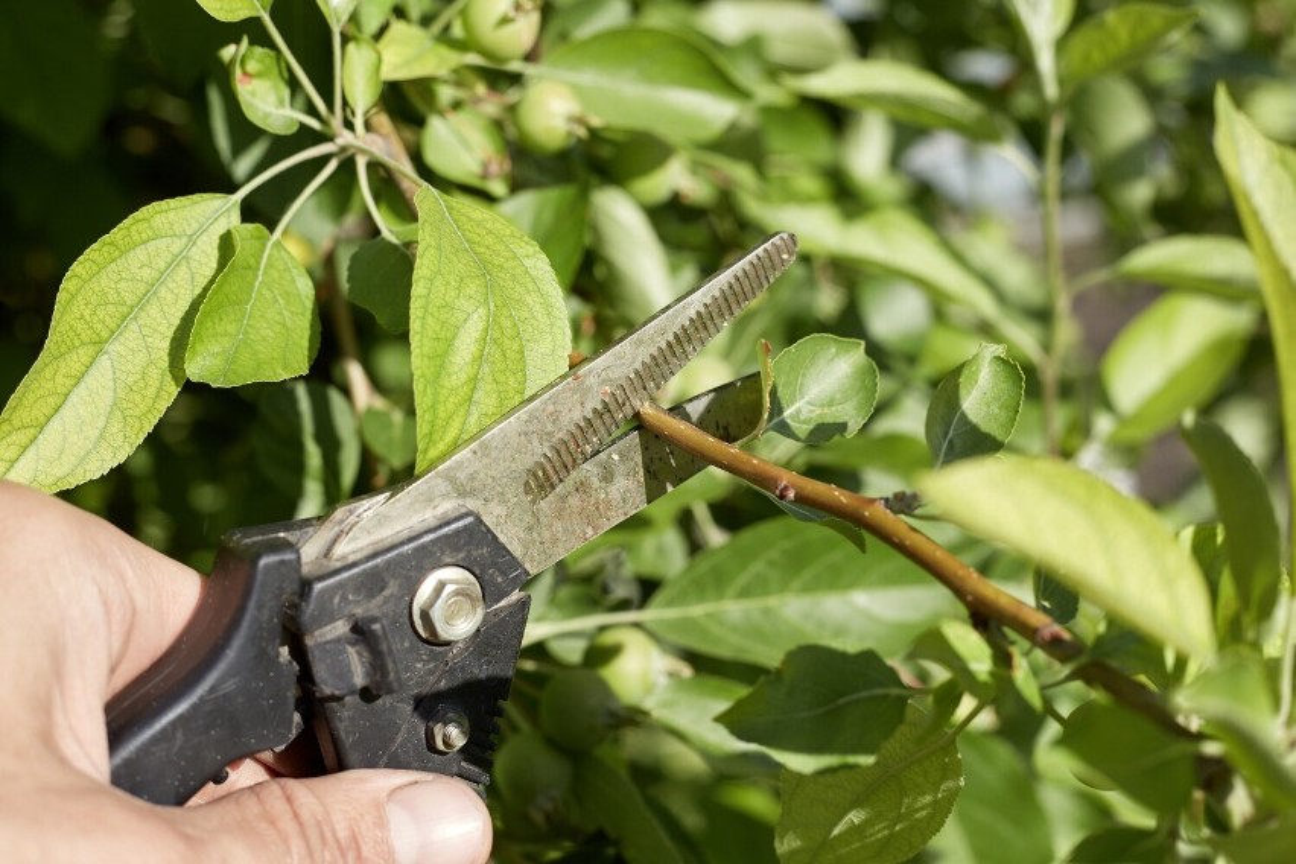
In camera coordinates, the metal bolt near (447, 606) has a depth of 45.9 centimeters.
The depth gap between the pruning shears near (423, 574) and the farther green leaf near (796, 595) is 13.9 centimeters.
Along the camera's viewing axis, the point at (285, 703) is 45.3 centimeters out.
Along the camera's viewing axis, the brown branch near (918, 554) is 44.5 centimeters out.
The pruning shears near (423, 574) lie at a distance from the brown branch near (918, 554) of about 10.2 centimeters.
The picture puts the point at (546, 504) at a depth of 47.2 centimeters.
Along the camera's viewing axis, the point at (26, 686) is 42.3 centimeters out.
